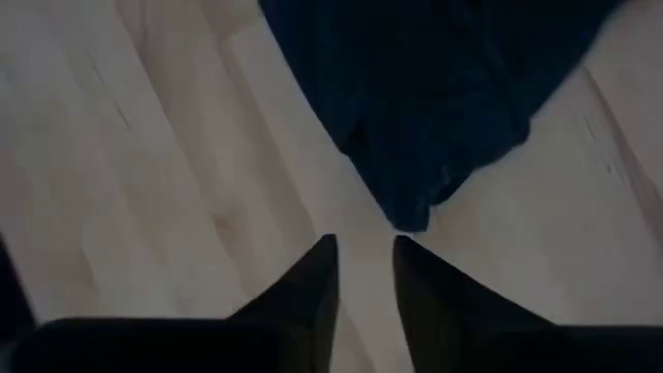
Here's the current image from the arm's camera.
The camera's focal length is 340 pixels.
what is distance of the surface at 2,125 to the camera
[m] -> I'd estimate 0.210 m.
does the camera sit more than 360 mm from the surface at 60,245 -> No
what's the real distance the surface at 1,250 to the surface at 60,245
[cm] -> I get 5.0 cm.
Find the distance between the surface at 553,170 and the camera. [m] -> It's about 0.137 m away.
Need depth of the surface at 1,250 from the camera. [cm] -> Depth: 21.7 cm.
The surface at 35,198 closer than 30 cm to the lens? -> Yes
